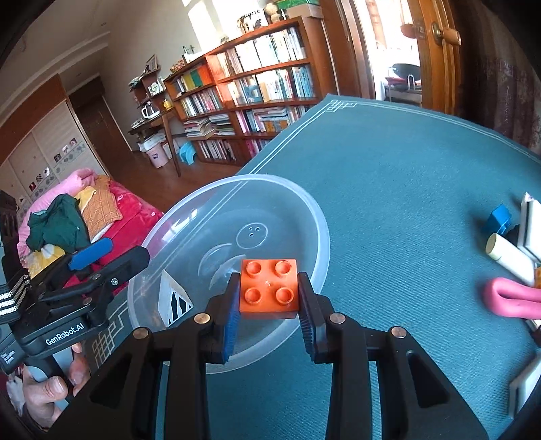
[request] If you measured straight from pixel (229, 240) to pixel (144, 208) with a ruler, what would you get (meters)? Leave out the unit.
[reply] 1.168
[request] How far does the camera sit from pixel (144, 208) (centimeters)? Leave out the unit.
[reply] 114.1
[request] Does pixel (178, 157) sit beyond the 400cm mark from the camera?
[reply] No
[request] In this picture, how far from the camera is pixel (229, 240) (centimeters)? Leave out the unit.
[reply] 23.7
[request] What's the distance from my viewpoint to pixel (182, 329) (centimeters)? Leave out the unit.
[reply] 6.8
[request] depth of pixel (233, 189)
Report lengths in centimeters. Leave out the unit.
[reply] 26.4
